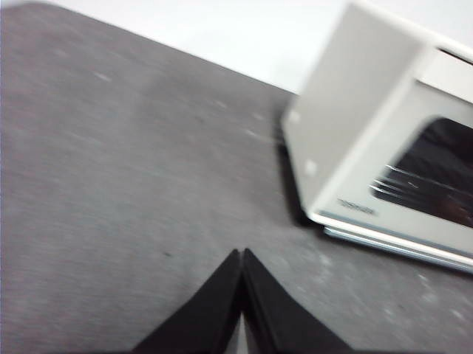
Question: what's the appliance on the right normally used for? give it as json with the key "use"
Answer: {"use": "heating, toasting or baking food"}

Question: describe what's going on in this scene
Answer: a white appliance with a dark window sits at the right on a dark grey, speckled surface. the rest of the surface is empty, and black gripper tips poke in at the bottom. the picture is a bit blurry.

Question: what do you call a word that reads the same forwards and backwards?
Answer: a palindrome

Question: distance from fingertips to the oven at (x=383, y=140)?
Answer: approx. 20.3 cm

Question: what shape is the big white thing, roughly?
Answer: boxy, with a slanted-looking front

